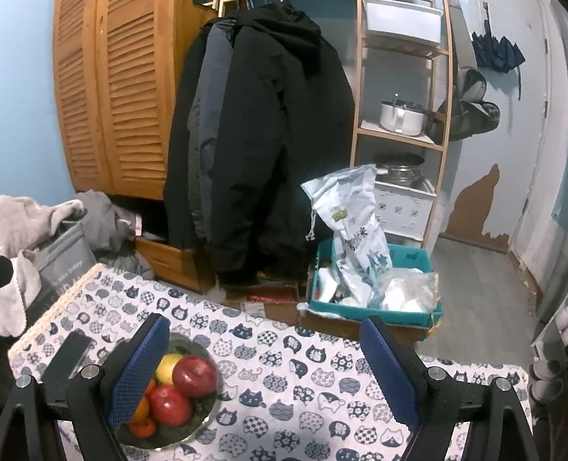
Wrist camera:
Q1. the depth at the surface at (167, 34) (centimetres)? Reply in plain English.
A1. The distance from the camera to the surface at (167, 34) is 55.2 cm.

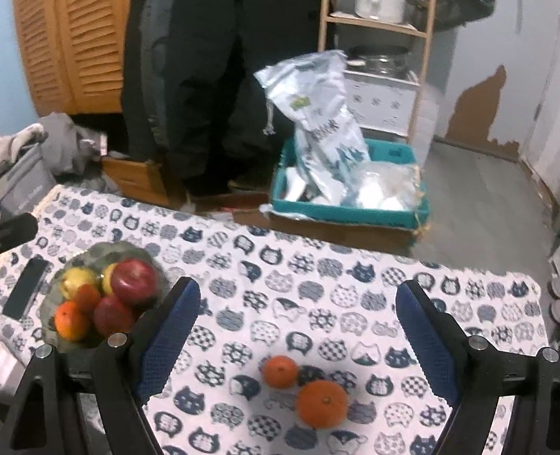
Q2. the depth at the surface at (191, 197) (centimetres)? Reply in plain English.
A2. The distance from the camera to the surface at (191, 197) is 106.9 cm.

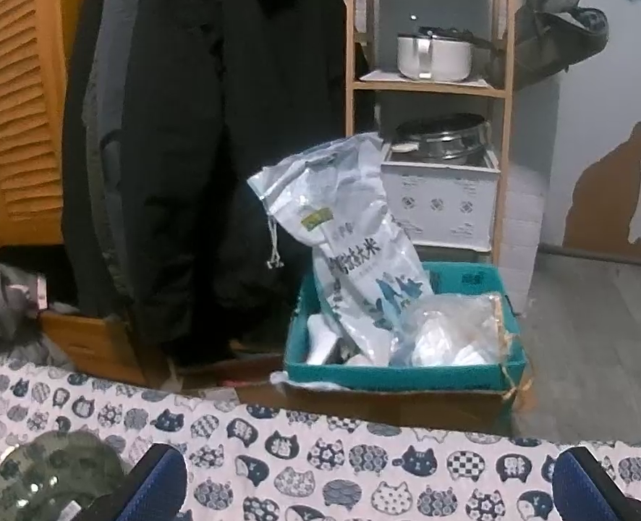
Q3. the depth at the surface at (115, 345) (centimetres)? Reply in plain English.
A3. The distance from the camera to the surface at (115, 345) is 99.5 cm.

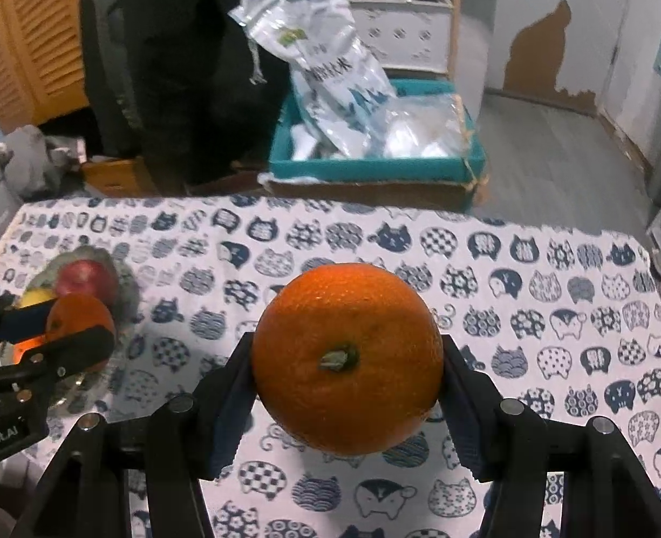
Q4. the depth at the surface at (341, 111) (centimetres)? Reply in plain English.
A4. The distance from the camera to the surface at (341, 111) is 52.1 cm.

